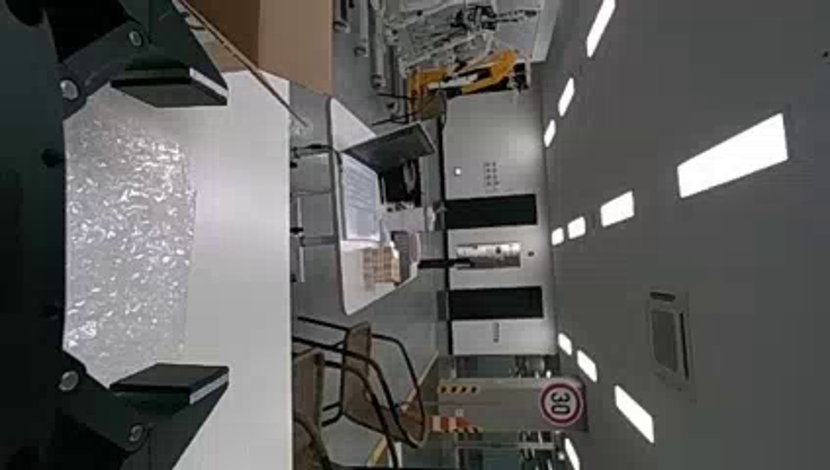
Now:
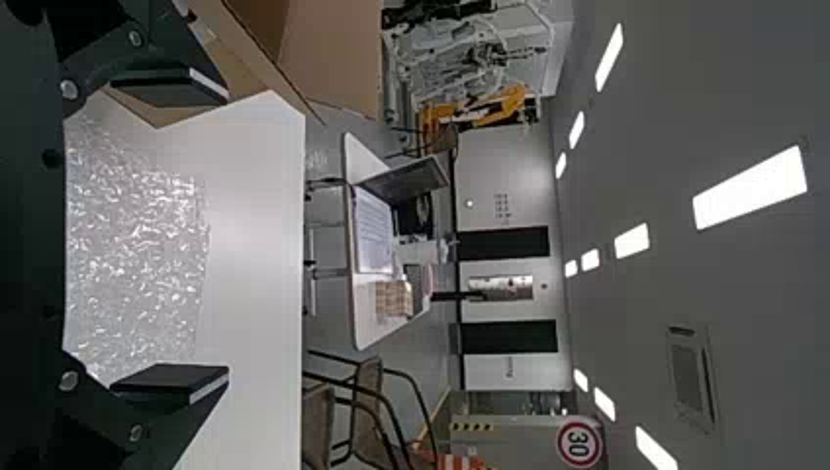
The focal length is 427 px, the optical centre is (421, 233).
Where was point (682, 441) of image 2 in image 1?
[658, 399]
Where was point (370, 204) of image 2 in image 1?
[357, 171]
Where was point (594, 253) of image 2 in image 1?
[580, 221]
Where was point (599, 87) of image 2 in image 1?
[590, 52]
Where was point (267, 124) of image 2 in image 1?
[250, 89]
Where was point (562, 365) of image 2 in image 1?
[547, 330]
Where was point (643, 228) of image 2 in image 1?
[628, 196]
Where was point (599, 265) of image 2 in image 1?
[585, 233]
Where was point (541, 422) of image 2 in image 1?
[525, 383]
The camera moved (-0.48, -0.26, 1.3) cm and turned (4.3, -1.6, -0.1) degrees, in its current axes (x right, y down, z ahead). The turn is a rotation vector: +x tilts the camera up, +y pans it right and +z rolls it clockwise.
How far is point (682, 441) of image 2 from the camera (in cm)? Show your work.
Same point in image 1: (658, 399)
Lens distortion: small
With the camera's turn undone = (658, 399) rotated by (-4.3, 1.6, 0.1) degrees = (682, 441)
Disparity in x = 682 − 682 = 0 px, too small to triangulate
Depth ≈ 396.6 cm
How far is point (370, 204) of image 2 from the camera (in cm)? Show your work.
Same point in image 1: (357, 171)
Lens distortion: small
With the camera's turn undone = (357, 171) rotated by (-4.3, 1.6, 0.1) degrees = (370, 204)
Disparity in x = 370 − 370 = 0 px, too small to triangulate
Depth ≈ 129.0 cm
